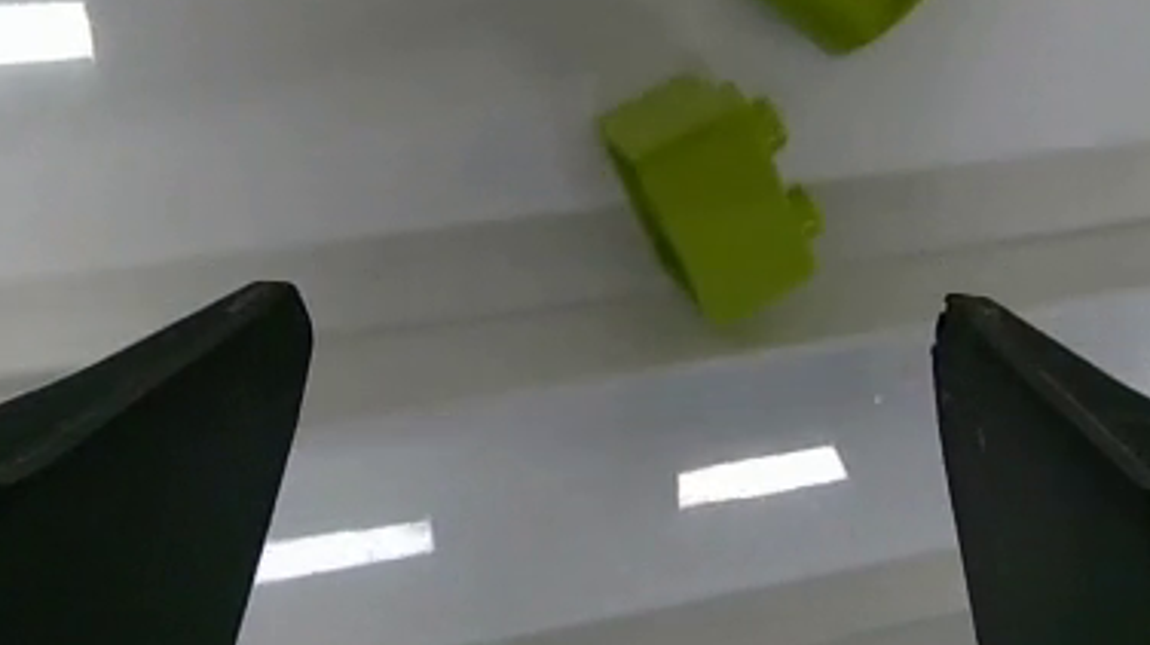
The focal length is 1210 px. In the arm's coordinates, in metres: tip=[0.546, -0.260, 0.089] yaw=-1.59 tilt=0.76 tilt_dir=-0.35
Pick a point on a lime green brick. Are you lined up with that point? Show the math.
Lime green brick: at (692, 148)
Where the gripper would land if it went straight down: (518, 222)
Gap right in the picture ≈ 0.021 m
Gap up in the picture ≈ 0.016 m
Picture right, in the arm's axes = (cos(yaw), sin(yaw)) = (cos(-1.59), sin(-1.59)) = (-0.019, -1.000)
Picture up, in the arm's axes = (-sin(yaw), cos(yaw)) = (1.000, -0.019)
Move = gap right × picture right + gap up × picture up = 0.021 × (-0.019, -1.000) + 0.016 × (1.000, -0.019) = (0.016, -0.021) m
Goal = tip + move = (0.546, -0.260) + (0.016, -0.021) = (0.562, -0.281) m
Length of the move = √(0.016² + (-0.021)²) = 0.026 m
Lined up (within 0.02 m)? 0.026 ≥ 0.02, so no
